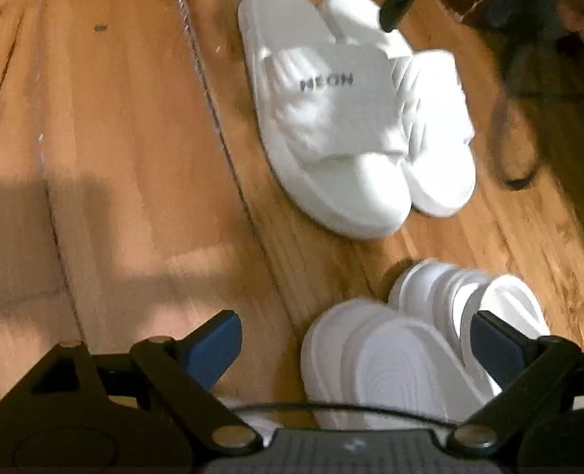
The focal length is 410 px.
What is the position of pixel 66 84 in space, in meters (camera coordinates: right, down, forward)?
(-0.188, -0.119, 0.281)

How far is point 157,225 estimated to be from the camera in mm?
287

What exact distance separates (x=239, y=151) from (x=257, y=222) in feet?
0.213

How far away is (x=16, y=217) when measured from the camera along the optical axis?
0.240 metres

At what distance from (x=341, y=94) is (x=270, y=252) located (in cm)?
12.6

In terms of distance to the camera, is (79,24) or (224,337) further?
(79,24)

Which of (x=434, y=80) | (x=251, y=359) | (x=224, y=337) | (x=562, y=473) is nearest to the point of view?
(x=562, y=473)

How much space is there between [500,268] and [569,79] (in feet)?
1.991

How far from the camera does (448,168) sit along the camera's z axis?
357 millimetres

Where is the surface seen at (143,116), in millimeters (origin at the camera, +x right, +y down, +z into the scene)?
(-121, -94, 305)

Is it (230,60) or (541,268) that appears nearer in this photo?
(230,60)

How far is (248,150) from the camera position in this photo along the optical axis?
334mm

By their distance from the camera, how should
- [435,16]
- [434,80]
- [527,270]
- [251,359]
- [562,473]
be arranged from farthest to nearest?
[435,16], [527,270], [434,80], [251,359], [562,473]

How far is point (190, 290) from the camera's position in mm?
282

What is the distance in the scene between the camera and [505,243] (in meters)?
0.420

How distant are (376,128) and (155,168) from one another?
168 millimetres

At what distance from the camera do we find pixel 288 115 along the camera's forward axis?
0.923 feet

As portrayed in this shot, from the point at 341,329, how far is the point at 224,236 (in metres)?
0.112

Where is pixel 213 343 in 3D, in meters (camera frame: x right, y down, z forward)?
(-0.024, 0.032, 0.121)

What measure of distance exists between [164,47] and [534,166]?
1.654 feet

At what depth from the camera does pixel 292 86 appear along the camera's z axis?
0.276 meters

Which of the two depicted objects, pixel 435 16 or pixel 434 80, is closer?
pixel 434 80

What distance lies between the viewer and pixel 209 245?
29.9 cm
